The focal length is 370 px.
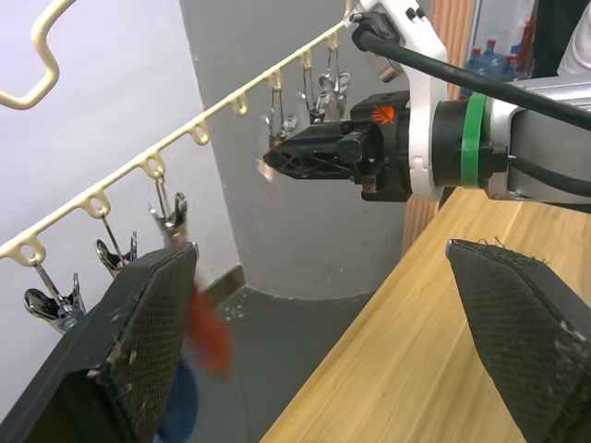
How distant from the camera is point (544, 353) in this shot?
66mm

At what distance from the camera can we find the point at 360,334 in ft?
1.19

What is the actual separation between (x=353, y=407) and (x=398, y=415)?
1.47 inches

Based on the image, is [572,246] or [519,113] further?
[572,246]

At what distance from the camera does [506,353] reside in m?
0.08

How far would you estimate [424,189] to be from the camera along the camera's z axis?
0.19m

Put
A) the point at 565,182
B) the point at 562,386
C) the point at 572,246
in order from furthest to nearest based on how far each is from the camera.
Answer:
the point at 572,246 > the point at 565,182 > the point at 562,386

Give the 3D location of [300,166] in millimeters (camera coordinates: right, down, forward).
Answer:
(4, -32, 219)

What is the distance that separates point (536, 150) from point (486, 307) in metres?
0.12

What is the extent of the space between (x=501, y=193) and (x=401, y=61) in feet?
0.30

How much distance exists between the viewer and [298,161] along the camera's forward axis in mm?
216

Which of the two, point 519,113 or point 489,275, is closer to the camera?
point 489,275

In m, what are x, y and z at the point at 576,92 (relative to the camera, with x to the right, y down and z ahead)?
(0.123, -0.055, 0.155)

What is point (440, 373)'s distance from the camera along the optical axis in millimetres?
322

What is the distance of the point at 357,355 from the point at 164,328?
30.2 cm

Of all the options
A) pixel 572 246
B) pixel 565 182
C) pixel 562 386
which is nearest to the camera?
pixel 562 386

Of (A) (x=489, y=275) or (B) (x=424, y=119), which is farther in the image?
(B) (x=424, y=119)

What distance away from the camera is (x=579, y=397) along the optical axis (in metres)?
0.06

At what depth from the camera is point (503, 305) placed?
0.08m

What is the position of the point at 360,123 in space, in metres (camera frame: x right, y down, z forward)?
(0.037, -0.053, 0.202)

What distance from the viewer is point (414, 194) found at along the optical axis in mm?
199

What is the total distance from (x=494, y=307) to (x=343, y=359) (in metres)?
0.28
